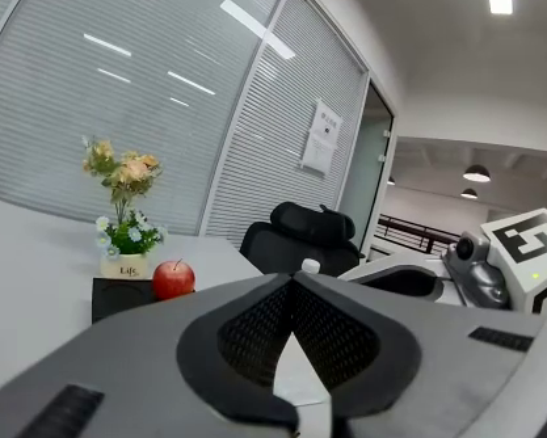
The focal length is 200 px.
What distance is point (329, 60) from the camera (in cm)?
113.5

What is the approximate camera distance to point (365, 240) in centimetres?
234.6

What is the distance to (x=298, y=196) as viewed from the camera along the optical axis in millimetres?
1350

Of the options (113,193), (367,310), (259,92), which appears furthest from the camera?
(259,92)

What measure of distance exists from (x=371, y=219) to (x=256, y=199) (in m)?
1.761

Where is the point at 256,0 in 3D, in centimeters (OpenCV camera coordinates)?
(-13.0, -117.4, 67.7)

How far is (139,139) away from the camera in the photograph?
0.686m

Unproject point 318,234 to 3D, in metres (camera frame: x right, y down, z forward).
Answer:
(0.202, 0.072, 0.901)

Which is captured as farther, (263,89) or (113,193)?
(263,89)

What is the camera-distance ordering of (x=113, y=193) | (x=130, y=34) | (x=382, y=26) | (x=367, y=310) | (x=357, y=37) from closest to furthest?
1. (x=367, y=310)
2. (x=113, y=193)
3. (x=130, y=34)
4. (x=357, y=37)
5. (x=382, y=26)

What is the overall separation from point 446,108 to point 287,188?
92.38 inches

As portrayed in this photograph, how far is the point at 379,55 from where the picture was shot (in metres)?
1.457

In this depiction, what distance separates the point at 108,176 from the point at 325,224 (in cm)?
81.2

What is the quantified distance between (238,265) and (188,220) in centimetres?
34.6

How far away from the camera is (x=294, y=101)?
1076mm

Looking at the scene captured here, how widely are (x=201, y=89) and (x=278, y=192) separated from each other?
0.728 meters

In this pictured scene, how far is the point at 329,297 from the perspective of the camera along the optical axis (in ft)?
0.283

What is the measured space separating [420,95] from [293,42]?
2.163m

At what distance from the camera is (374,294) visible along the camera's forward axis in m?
0.083

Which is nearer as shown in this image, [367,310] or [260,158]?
[367,310]

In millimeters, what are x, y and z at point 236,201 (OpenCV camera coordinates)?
(-198, -92, 1065)

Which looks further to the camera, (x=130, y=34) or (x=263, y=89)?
(x=263, y=89)

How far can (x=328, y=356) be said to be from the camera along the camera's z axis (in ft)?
0.275
